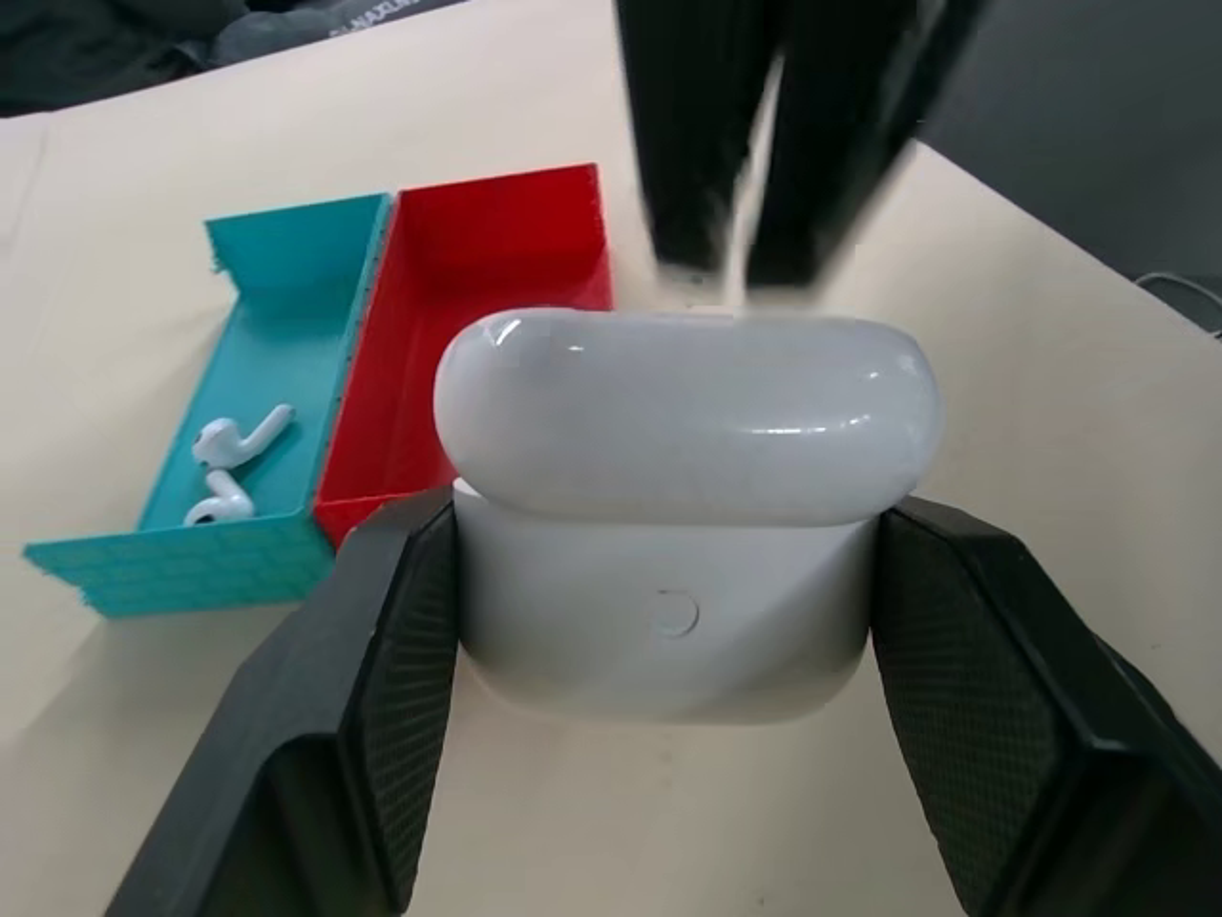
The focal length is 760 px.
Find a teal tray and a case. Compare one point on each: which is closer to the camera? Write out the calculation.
Teal tray: pixel (251, 344), depth ~ 35.4 cm
Case: pixel (678, 505), depth ~ 7.9 cm
Compare the depths: 7.9 < 35.4
Closer to the camera: case
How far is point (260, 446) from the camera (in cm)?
30.0
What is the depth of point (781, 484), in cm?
7.7
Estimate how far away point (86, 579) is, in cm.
24.8
